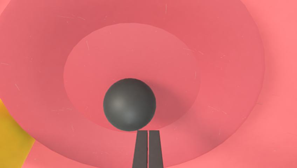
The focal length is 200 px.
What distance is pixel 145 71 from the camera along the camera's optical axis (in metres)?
0.172

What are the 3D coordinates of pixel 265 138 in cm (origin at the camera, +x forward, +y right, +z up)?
(23.7, 13.5, -6.3)

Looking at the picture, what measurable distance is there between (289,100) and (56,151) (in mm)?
240

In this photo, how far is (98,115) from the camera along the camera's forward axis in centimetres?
20.2

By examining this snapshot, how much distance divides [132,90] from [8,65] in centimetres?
9.3

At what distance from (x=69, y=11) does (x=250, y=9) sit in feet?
0.416

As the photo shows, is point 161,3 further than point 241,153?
No

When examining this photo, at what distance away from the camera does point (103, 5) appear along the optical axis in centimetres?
13.3

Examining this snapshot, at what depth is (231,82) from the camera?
6.71 inches

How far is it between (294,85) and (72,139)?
0.222 m

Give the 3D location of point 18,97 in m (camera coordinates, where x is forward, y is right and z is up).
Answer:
(0.168, -0.107, -0.011)

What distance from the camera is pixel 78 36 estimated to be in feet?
0.495

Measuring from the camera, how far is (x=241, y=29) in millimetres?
137

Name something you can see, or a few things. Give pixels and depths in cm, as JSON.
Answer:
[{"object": "ball", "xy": [129, 104], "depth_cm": 14.4}, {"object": "plate", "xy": [116, 44], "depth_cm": 15.7}]

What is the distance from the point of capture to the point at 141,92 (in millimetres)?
149

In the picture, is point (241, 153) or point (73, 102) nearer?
point (73, 102)

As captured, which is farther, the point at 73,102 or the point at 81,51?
the point at 73,102

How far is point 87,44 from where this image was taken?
6.14 inches
